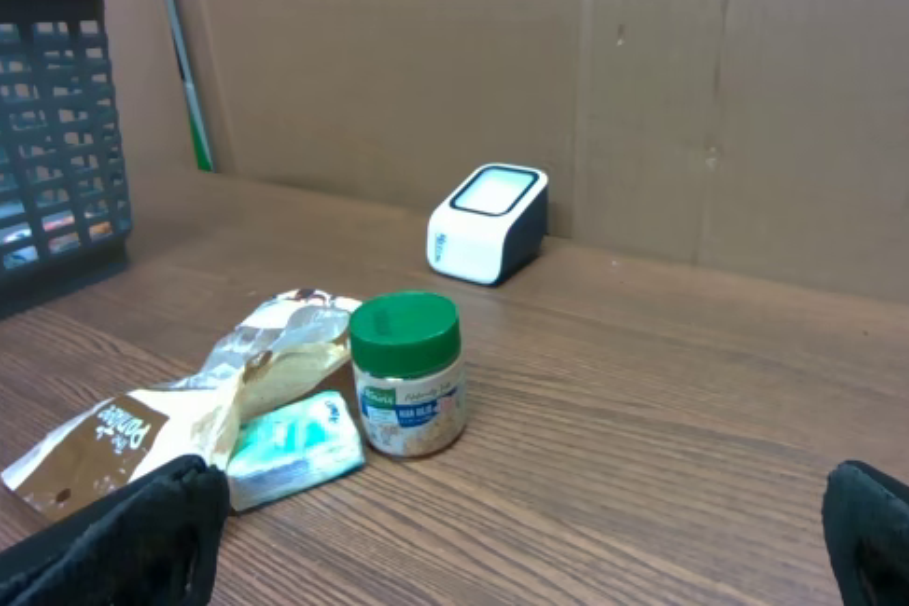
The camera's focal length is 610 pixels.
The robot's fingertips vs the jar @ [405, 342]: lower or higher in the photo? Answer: Lower.
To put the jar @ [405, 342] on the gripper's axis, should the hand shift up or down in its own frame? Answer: Down.
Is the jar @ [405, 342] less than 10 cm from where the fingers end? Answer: No.
